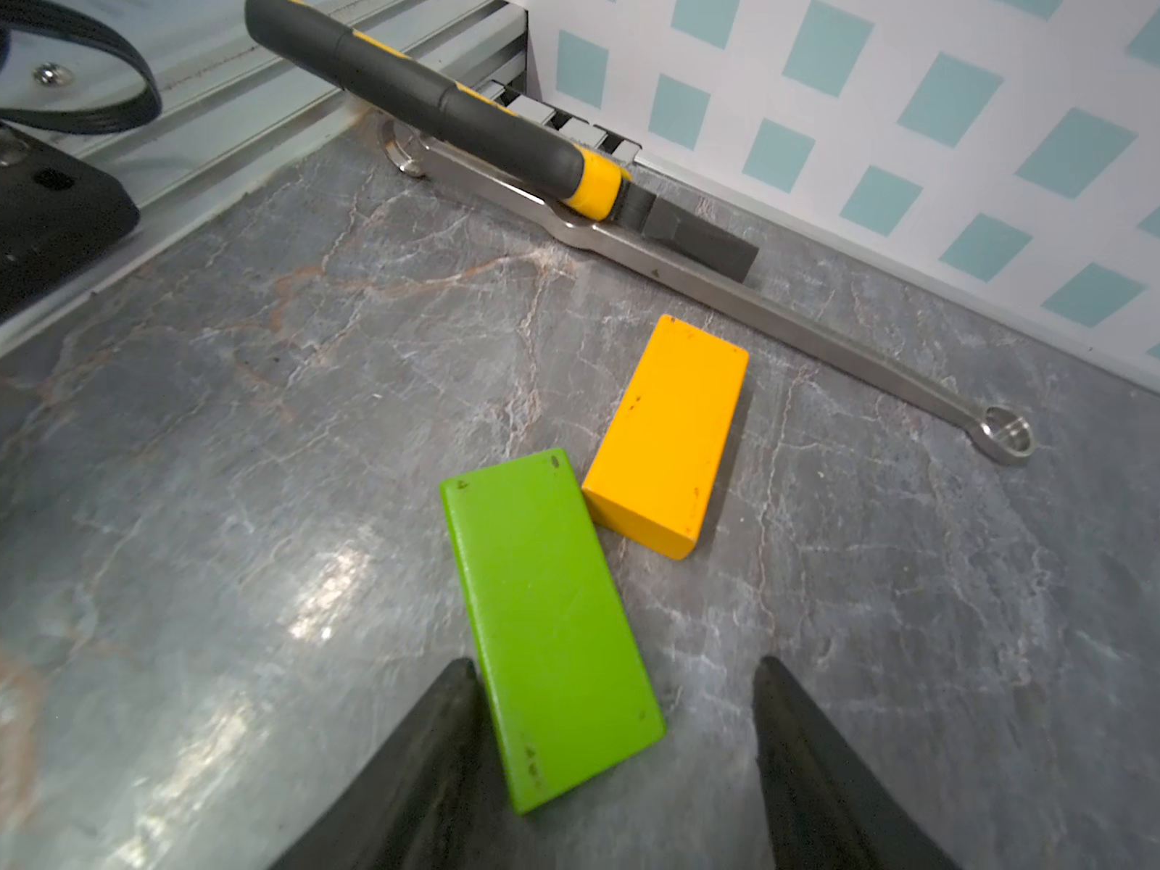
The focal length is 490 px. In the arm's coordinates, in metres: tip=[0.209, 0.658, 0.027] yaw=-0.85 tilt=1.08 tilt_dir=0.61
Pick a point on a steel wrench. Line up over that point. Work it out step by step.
Steel wrench: pixel (797, 333)
Going straight down, the gripper lands at: (620, 699)
Offset right in the picture ≈ 0.061 m
Offset up in the picture ≈ 0.105 m
Picture right, in the arm's axes = (cos(yaw), sin(yaw)) = (cos(-0.85), sin(-0.85)) = (0.660, -0.751)
Picture up, in the arm's axes = (-sin(yaw), cos(yaw)) = (0.751, 0.660)
Move = offset right × picture right + offset up × picture up = 0.061 × (0.660, -0.751) + 0.105 × (0.751, 0.660) = (0.119, 0.023) m
New position = tip + move = (0.209, 0.658) + (0.119, 0.023) = (0.328, 0.681) m
Distance to move = √(0.119² + 0.023²) = 0.121 m
Lined up to begin with (within 0.02 m)? 0.121 ≥ 0.02, so no
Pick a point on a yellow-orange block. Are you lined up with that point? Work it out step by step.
Yellow-orange block: pixel (667, 435)
Going straight down, the gripper lands at: (620, 699)
Offset right in the picture ≈ 0.011 m
Offset up in the picture ≈ 0.056 m
Picture right, in the arm's axes = (cos(yaw), sin(yaw)) = (cos(-0.85), sin(-0.85)) = (0.660, -0.751)
Picture up, in the arm's axes = (-sin(yaw), cos(yaw)) = (0.751, 0.660)
Move = offset right × picture right + offset up × picture up = 0.011 × (0.660, -0.751) + 0.056 × (0.751, 0.660) = (0.049, 0.029) m
New position = tip + move = (0.209, 0.658) + (0.049, 0.029) = (0.258, 0.687) m
Distance to move = √(0.049² + 0.029²) = 0.057 m
Lined up (within 0.02 m)? 0.057 ≥ 0.02, so no
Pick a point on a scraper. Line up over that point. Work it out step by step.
Scraper: pixel (459, 114)
Going straight down, the gripper lands at: (620, 699)
Offset right in the picture ≈ -0.057 m
Offset up in the picture ≈ 0.144 m
Picture right, in the arm's axes = (cos(yaw), sin(yaw)) = (cos(-0.85), sin(-0.85)) = (0.660, -0.751)
Picture up, in the arm's axes = (-sin(yaw), cos(yaw)) = (0.751, 0.660)
Move = offset right × picture right + offset up × picture up = -0.057 × (0.660, -0.751) + 0.144 × (0.751, 0.660) = (0.071, 0.138) m
New position = tip + move = (0.209, 0.658) + (0.071, 0.138) = (0.280, 0.796) m
Distance to move = √(0.071² + 0.138²) = 0.155 m
Lined up to begin with (within 0.02 m)? 0.155 ≥ 0.02, so no
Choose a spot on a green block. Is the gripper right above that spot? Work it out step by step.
Green block: pixel (547, 625)
Going straight down, the gripper lands at: (620, 699)
Offset right in the picture ≈ -0.016 m
Offset up in the picture ≈ 0.011 m
Picture right, in the arm's axes = (cos(yaw), sin(yaw)) = (cos(-0.85), sin(-0.85)) = (0.660, -0.751)
Picture up, in the arm's axes = (-sin(yaw), cos(yaw)) = (0.751, 0.660)
Move = offset right × picture right + offset up × picture up = -0.016 × (0.660, -0.751) + 0.011 × (0.751, 0.660) = (-0.002, 0.019) m
New position = tip + move = (0.209, 0.658) + (-0.002, 0.019) = (0.207, 0.677) m
Distance to move = √((-0.002)² + 0.019²) = 0.019 m
Lined up (within 0.02 m)? 0.019 < 0.02, so yes
